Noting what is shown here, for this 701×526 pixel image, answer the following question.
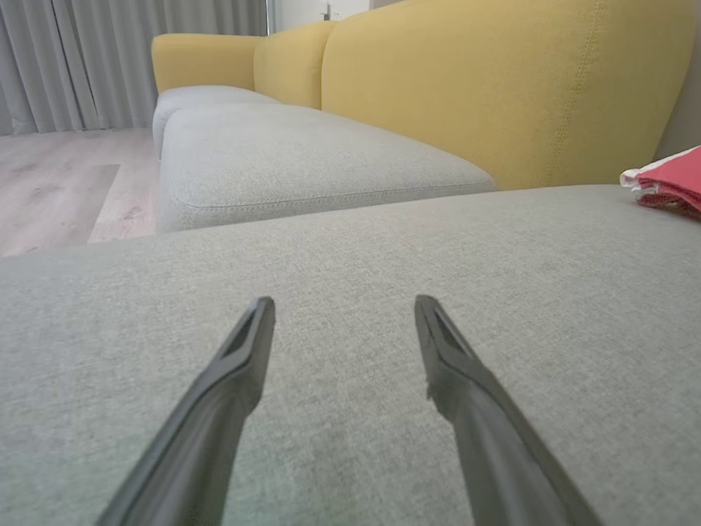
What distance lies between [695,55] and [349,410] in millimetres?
937

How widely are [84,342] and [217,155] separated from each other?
0.489 metres

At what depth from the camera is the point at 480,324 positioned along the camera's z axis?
162mm

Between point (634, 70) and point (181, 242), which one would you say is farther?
point (634, 70)

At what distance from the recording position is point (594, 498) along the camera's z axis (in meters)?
0.097

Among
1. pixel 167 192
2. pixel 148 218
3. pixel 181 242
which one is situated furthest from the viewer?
pixel 148 218

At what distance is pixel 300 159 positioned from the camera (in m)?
0.555

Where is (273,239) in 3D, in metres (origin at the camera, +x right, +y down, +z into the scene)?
(-0.055, -0.017, 0.253)

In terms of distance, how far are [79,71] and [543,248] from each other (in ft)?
11.754

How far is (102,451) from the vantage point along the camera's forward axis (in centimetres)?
10.1

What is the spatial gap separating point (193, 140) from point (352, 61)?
0.730m

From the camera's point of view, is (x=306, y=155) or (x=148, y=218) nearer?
(x=306, y=155)

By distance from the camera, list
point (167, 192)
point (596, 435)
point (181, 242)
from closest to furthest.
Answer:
point (596, 435), point (181, 242), point (167, 192)

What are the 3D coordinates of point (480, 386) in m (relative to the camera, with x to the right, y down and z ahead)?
(0.026, 0.025, 0.071)

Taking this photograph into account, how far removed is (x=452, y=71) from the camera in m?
0.780

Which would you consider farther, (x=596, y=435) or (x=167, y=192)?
(x=167, y=192)

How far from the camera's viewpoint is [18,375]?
12.4 cm

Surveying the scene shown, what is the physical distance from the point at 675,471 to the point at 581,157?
63.8 cm

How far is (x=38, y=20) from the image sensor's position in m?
2.433

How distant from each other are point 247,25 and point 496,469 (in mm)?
3719

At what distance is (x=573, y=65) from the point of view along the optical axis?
563mm

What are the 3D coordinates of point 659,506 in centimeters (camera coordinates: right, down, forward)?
(8.8, 7.0, 9.6)

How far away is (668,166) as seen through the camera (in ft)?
1.221
